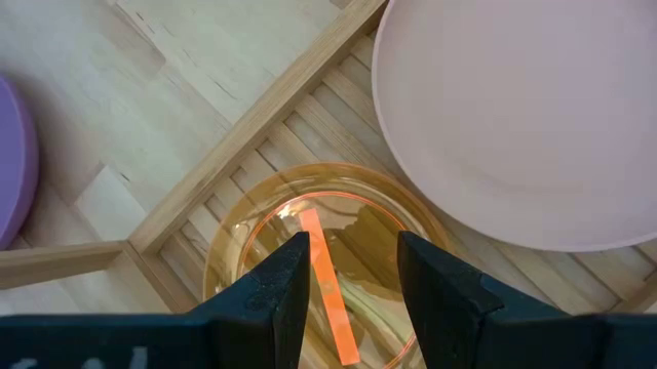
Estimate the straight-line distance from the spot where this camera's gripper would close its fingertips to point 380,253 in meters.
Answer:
0.091

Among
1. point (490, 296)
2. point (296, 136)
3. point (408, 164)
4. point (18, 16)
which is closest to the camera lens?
point (490, 296)

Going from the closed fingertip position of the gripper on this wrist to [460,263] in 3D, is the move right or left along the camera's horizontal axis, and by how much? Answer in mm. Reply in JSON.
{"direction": "right", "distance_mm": 22}

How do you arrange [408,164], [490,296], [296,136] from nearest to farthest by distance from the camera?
[490,296] → [408,164] → [296,136]

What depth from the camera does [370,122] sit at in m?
0.209

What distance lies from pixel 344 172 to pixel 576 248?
125mm

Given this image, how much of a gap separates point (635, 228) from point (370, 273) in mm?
134

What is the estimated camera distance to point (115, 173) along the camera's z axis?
9.59 inches

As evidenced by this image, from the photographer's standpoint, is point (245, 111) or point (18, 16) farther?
point (18, 16)

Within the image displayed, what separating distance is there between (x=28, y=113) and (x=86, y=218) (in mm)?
98

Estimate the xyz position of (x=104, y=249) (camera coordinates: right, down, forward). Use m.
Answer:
(-0.133, 0.038, 0.197)

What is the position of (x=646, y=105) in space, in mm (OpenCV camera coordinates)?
(169, -43, 174)

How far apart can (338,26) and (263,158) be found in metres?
0.096

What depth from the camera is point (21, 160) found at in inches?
9.47

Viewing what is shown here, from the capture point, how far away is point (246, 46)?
0.234 metres

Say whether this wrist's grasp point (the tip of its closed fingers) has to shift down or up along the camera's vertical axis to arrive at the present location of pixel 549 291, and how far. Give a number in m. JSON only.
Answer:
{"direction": "down", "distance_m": 0.042}

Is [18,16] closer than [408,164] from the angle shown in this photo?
No

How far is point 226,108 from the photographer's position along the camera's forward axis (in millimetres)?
232

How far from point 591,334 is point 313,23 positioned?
232 mm

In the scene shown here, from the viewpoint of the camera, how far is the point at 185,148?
0.235 meters

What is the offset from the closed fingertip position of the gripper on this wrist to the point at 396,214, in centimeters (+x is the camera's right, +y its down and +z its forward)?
(3.0, -0.2, 8.5)

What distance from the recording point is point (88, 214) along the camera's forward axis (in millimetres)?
244

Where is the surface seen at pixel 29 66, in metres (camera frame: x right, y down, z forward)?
(-0.242, -0.099, 0.269)

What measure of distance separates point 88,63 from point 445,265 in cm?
30.3

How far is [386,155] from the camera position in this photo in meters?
0.207

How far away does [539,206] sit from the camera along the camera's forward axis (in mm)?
179

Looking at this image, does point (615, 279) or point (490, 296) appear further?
point (615, 279)
